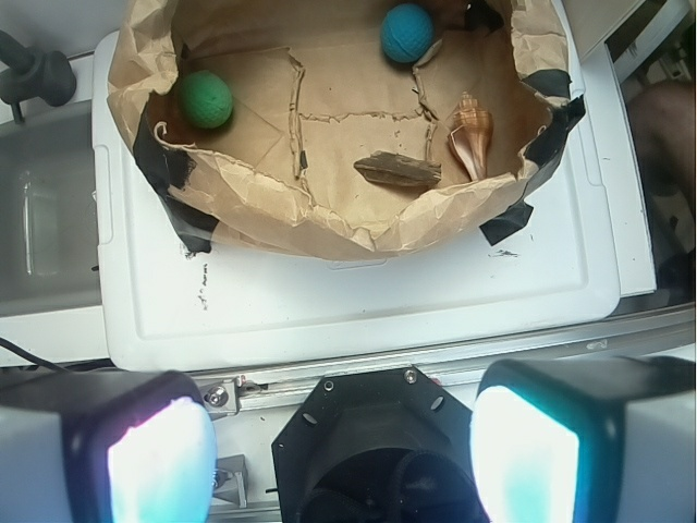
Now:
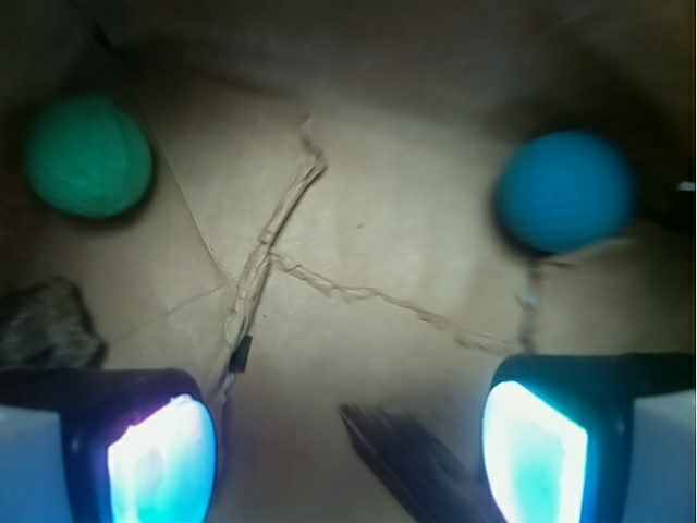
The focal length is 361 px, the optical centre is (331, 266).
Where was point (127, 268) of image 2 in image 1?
[237, 146]
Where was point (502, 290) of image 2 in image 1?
[403, 89]
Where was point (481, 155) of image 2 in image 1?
[370, 36]
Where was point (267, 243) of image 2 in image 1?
[294, 108]
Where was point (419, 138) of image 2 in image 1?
[340, 40]
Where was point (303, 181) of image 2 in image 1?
[297, 78]
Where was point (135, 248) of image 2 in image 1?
[236, 137]
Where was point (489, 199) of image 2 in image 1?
[381, 54]
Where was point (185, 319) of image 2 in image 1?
[273, 156]
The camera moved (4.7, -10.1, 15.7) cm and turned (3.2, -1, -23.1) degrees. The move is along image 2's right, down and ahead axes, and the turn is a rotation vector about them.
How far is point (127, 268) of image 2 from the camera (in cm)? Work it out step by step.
Match in image 1: (237, 146)
Lens distortion: small
Corrected for the turn = (237, 146) rotated by (-3.2, 1, 23.1) degrees = (295, 143)
Parallax in x = 295 - 127 = 168 px
Pixels from centre = 295 - 331 = -36 px
Depth = (focal length * move right - pixels from centre * move ahead) / parallax = (361 * 4.7 - (-36) * 15.7) / 168 = (1696.7 - (-565.2)) / 168 = 2261.9 / 168 = 13.5 cm
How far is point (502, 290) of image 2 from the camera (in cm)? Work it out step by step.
Match in image 1: (403, 89)
Lens distortion: small
Corrected for the turn = (403, 89) rotated by (-3.2, 1, 23.1) degrees = (466, 154)
Parallax in y = 154 - 290 = -136 px
Pixels from centre = 154 - 266 = -112 px
Depth = (focal length * move down - pixels from centre * move ahead) / parallax = (361 * (-10.1) - (-112) * 15.7) / (-136) = (-3646.1 - (-1758.4)) / (-136) = -1887.7 / (-136) = 13.9 cm
